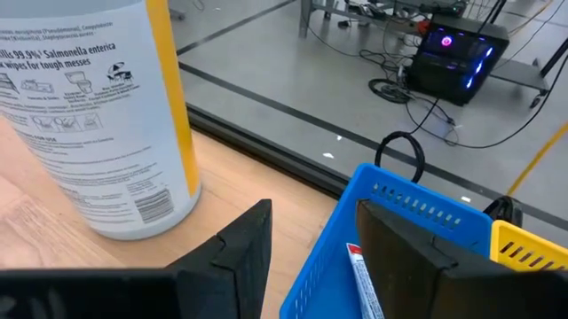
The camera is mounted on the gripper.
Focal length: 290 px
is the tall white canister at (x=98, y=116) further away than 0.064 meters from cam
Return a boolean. True
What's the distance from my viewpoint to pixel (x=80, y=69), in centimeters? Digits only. 13.5
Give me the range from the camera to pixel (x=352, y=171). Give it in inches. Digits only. 59.2
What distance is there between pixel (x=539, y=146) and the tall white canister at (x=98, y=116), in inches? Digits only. 95.0
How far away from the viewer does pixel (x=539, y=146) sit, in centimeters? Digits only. 182.8
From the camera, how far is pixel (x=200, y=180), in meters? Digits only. 0.291
